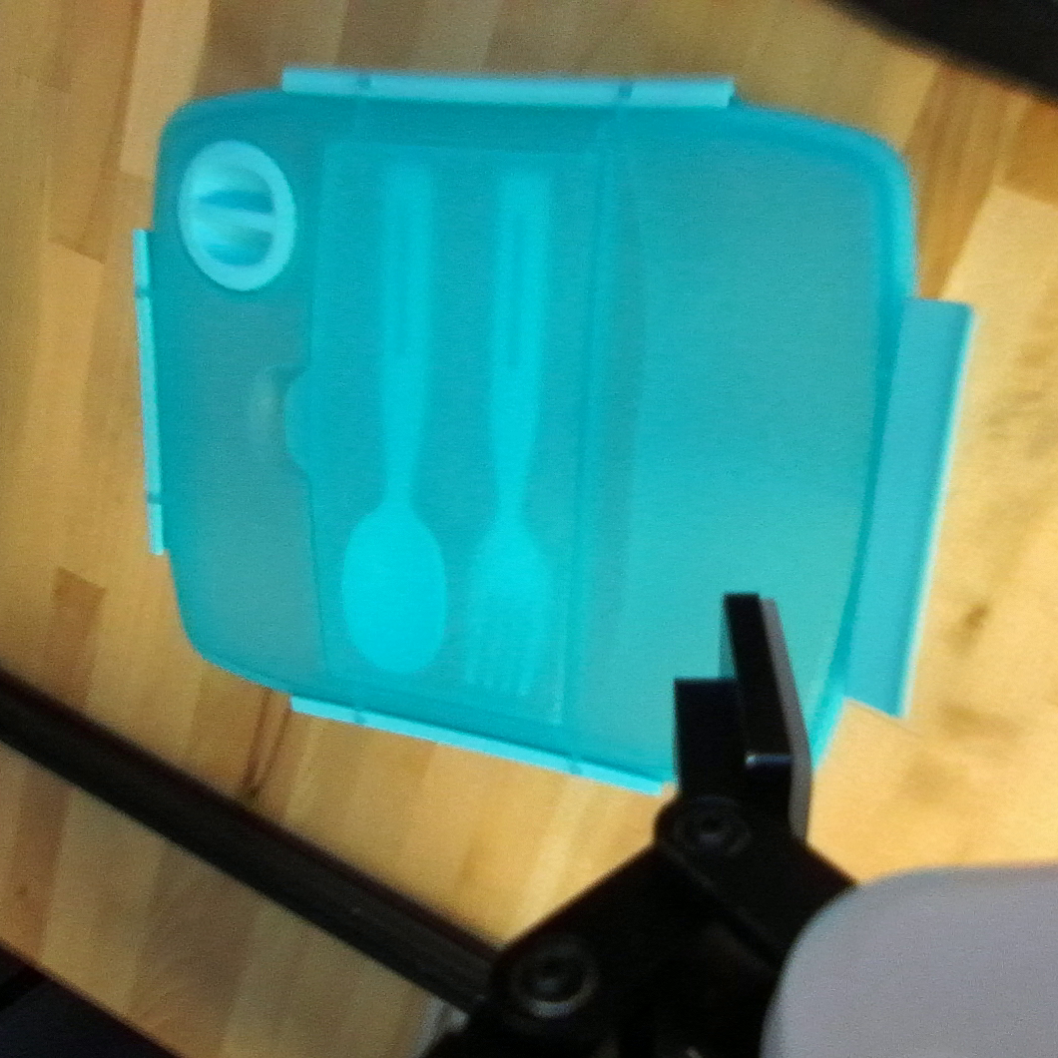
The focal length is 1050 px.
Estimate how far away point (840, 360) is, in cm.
25.0
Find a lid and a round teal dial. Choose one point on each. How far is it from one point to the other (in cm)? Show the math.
Lid: at (720, 360), depth ≈ 26.0 cm
Round teal dial: at (237, 214), depth ≈ 29.1 cm
Offset across the image ≈ 13.9 cm
Depth offset = 29.1 − 26.0 = 3.1 cm
Straight-line distance = √(offset across the image² + depth offset²) = √(13.9² + 3.1²) = 14.2 cm
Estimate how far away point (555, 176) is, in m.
0.258
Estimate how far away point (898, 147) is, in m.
0.315
